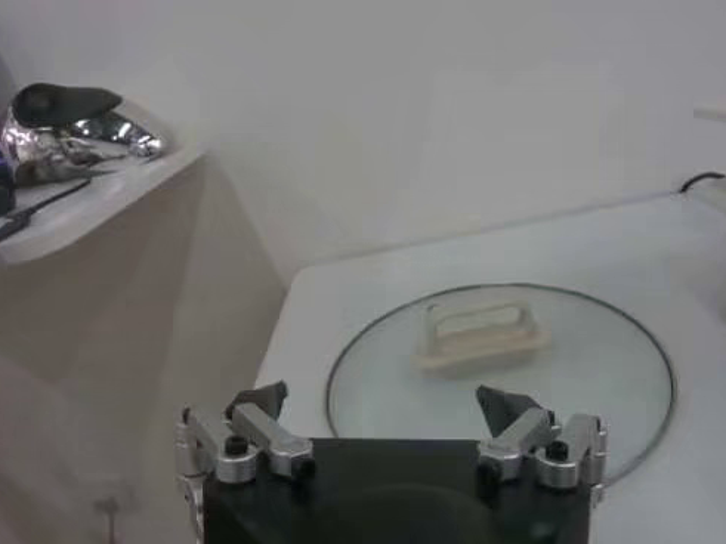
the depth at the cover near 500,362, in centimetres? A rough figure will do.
43

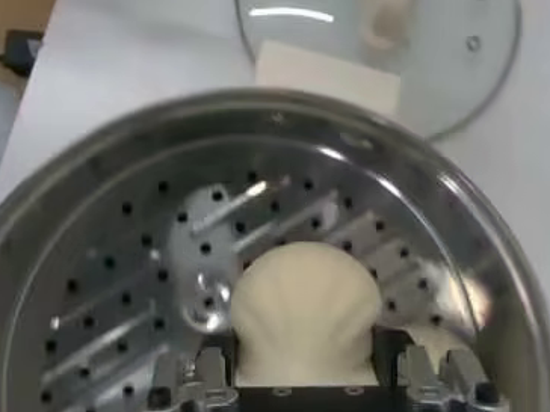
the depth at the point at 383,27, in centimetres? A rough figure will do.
44

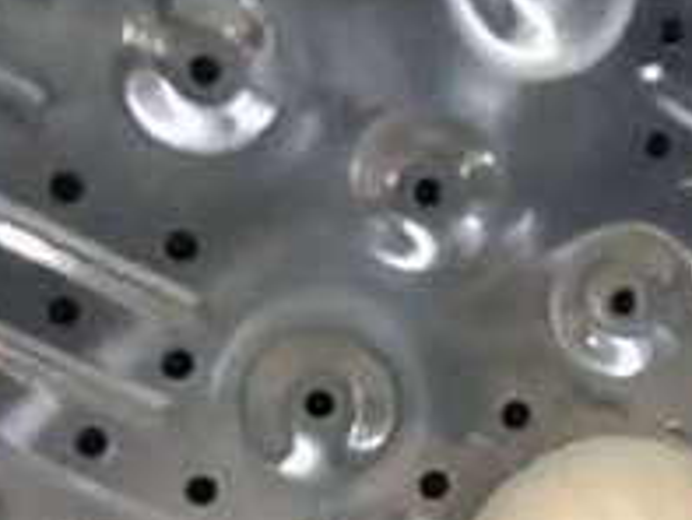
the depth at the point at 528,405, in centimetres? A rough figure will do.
26

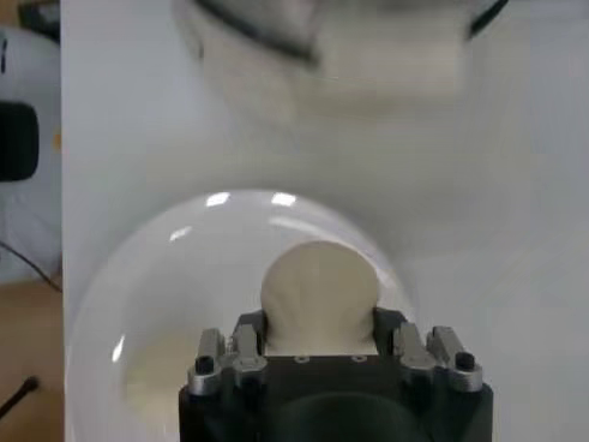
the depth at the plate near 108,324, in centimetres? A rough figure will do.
35

